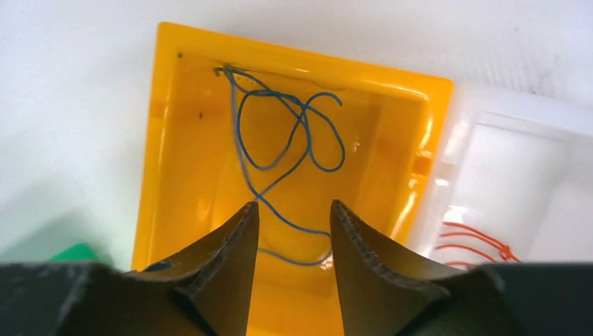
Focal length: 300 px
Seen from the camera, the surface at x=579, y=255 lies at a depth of 19.6 cm.
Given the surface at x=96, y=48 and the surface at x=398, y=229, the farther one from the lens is the surface at x=96, y=48.
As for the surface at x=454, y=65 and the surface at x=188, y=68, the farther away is the surface at x=454, y=65.
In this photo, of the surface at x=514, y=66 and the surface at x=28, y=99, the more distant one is the surface at x=28, y=99.
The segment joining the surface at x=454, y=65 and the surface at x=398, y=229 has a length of 12.2 cm.
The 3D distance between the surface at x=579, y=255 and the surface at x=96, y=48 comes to 35.1 cm.
